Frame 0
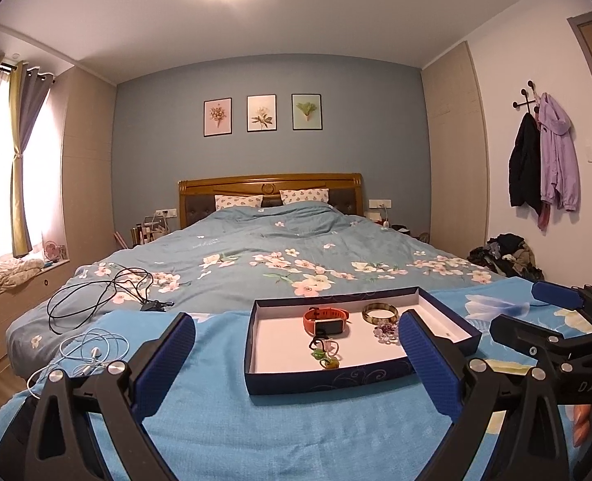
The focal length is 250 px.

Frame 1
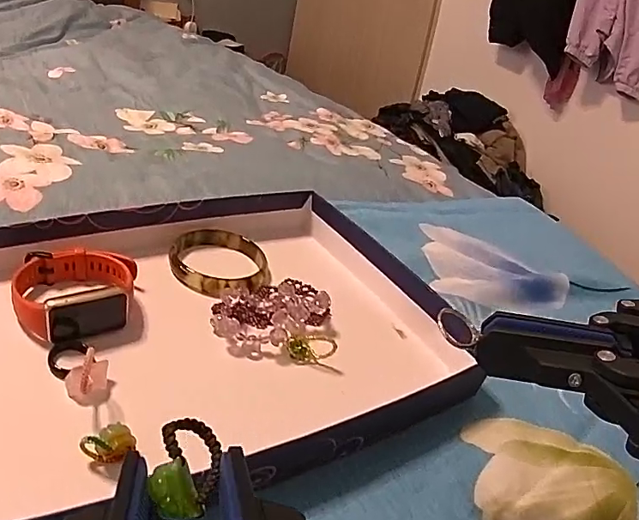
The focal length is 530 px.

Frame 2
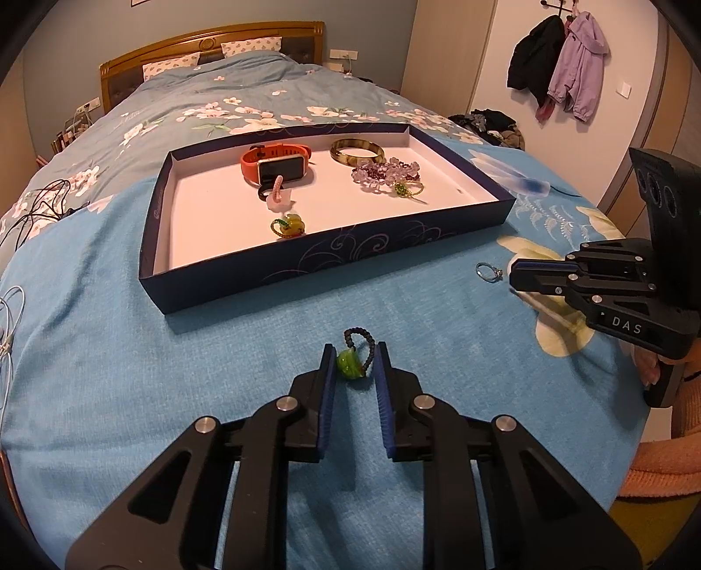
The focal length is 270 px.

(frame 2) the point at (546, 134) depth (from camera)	1.1 m
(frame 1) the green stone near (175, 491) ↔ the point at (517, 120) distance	1.9 m
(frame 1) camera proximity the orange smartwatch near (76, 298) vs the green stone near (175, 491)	The green stone
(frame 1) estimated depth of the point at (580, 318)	0.4 m
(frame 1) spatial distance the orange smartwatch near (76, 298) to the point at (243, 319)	0.1 m
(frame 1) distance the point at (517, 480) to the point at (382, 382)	0.1 m
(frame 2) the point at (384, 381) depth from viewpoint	0.1 m
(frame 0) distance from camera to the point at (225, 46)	1.9 m
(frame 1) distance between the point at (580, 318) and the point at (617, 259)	1.3 m
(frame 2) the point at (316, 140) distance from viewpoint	0.3 m
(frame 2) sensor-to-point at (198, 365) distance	0.1 m
